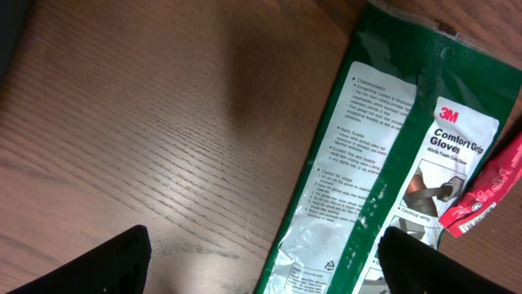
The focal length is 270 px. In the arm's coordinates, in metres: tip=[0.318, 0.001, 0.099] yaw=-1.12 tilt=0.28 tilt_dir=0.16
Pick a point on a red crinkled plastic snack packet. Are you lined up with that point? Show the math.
Red crinkled plastic snack packet: pixel (499, 176)
Going straight down, the gripper lands at: (250, 164)
Error right in the picture ≈ 0.189 m
Error up in the picture ≈ -0.008 m
Picture right, in the arm's axes = (cos(yaw), sin(yaw)) = (cos(-1.12), sin(-1.12)) = (0.436, -0.900)
Picture up, in the arm's axes = (-sin(yaw), cos(yaw)) = (0.900, 0.436)
Move = error right · picture right + error up · picture up = 0.189 · (0.436, -0.900) + (-0.008) · (0.900, 0.436) = (0.075, -0.174) m
New position = tip + move = (0.318, 0.001) + (0.075, -0.174) = (0.393, -0.173) m
Length of the move = √(0.075² + (-0.174)²) = 0.189 m
Lined up (within 0.02 m)? 0.189 ≥ 0.02, so no
